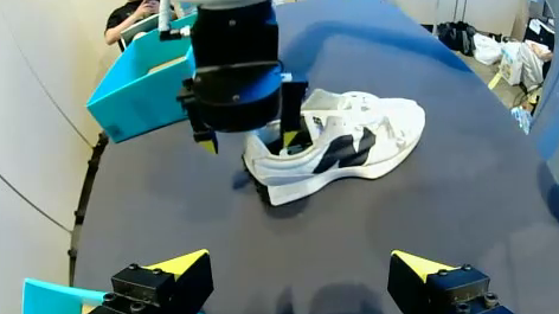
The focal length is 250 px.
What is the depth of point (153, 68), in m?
0.741
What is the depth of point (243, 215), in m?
0.361
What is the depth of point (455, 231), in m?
0.294
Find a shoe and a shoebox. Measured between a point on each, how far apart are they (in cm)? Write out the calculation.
Shoe: pixel (355, 135), depth ≈ 32.4 cm
Shoebox: pixel (132, 103), depth ≈ 45.0 cm
Gap across the image ≈ 45.4 cm
Depth gap = 45.0 − 32.4 = 12.6 cm
Straight-line distance = √(gap across the image² + depth gap²) = √(45.4² + 12.6²) = 47.1 cm
